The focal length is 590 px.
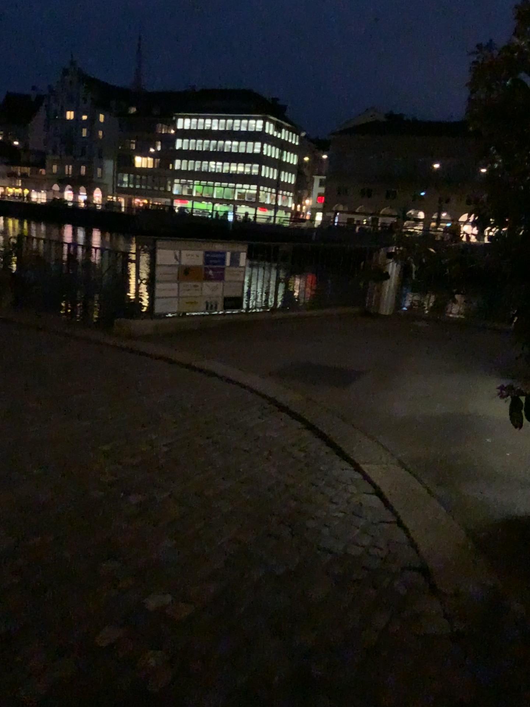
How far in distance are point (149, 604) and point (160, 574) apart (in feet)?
0.70

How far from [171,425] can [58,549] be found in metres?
1.77

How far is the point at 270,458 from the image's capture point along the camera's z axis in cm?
365

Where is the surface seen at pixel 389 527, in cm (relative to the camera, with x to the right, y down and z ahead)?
(61, 89, 286)

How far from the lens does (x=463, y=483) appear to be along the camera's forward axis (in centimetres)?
345

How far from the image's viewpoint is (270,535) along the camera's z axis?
8.80 ft

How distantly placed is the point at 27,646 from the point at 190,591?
587 millimetres

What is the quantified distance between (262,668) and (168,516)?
1075mm

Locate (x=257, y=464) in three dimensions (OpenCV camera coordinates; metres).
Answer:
(-0.04, 0.71, 3.54)

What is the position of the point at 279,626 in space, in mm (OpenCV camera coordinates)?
(51, 974, 2031)

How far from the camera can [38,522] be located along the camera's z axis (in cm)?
257

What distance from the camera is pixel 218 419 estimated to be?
435 centimetres

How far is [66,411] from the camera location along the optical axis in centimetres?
417

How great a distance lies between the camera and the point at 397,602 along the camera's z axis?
7.37 ft

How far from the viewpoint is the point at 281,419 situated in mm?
4484

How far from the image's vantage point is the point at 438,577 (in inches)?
96.2

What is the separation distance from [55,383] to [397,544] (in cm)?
327
